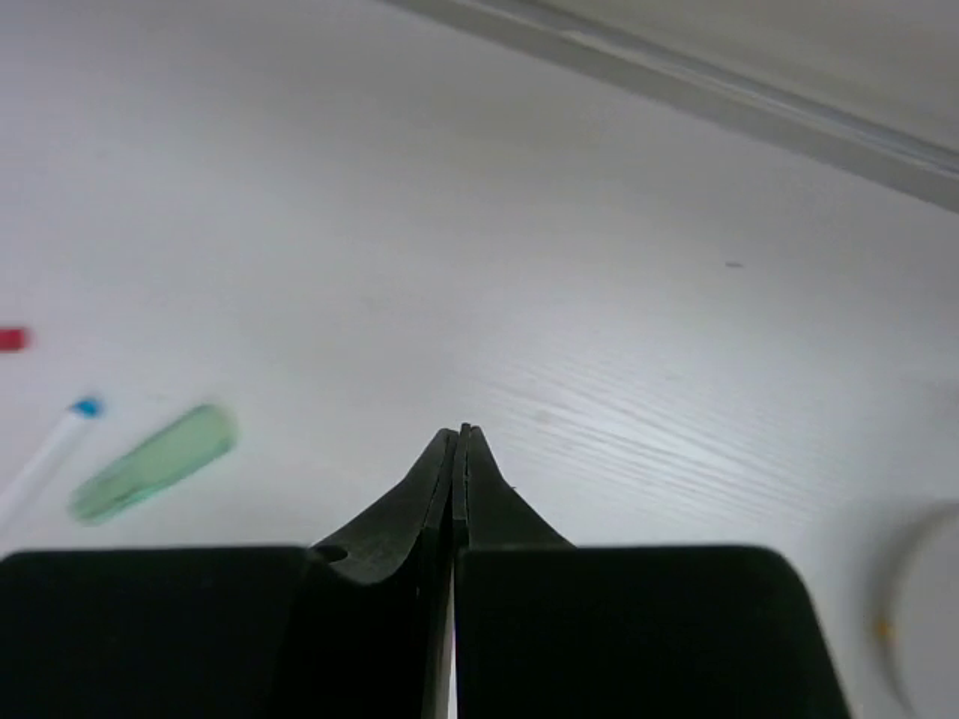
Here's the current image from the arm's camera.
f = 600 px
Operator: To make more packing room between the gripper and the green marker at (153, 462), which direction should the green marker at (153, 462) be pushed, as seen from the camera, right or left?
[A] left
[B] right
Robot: A
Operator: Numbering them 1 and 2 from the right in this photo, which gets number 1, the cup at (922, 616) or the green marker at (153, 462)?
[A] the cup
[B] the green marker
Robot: A
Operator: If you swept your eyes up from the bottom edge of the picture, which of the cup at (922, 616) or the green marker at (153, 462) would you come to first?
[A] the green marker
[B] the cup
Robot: B
